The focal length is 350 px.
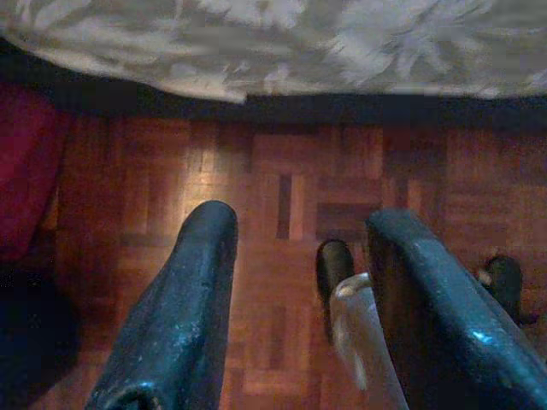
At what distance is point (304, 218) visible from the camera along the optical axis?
26.40 inches

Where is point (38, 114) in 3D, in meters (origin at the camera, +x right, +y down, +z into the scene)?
(-0.399, -0.151, 0.562)

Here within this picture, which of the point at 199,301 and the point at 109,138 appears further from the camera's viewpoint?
the point at 109,138

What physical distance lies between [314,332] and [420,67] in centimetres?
51.0

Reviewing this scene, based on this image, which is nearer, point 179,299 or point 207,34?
point 179,299

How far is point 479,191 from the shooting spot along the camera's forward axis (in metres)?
0.661

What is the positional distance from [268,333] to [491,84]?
0.552m

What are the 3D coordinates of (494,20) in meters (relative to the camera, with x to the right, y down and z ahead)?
(0.185, -0.157, 0.288)

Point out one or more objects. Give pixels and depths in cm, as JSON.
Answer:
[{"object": "parquet floor", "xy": [282, 180], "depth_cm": 67.1}]

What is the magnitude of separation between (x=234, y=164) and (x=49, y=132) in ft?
1.084

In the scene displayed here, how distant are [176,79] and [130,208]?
376mm

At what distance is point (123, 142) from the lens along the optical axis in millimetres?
681

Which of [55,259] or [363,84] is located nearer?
[363,84]

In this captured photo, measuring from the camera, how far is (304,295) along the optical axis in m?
0.670

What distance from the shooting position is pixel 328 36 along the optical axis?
0.303 meters

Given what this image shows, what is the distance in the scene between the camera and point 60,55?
0.342 meters

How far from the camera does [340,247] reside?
0.649 meters

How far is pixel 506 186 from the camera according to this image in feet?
2.163
